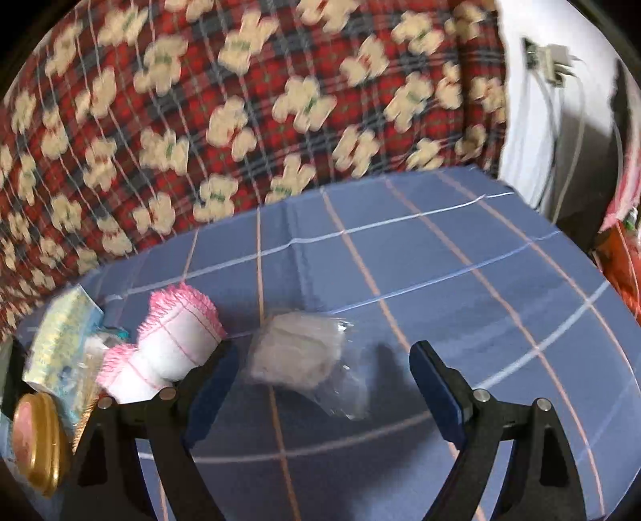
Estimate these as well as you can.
Q: Does the spot at (156, 258) lie beyond 20 inches of the camera? (yes/no)
A: no
Q: Please tell me the depth of the spot at (471, 189) as seen from the camera. Reply in plain English.
A: The estimated depth of the spot at (471, 189) from the camera is 10.9 inches.
Q: What depth would a depth sensor at the camera report for the spot at (406, 245)? Reply in plain English.
A: The spot at (406, 245) has a depth from the camera of 8.7 inches.
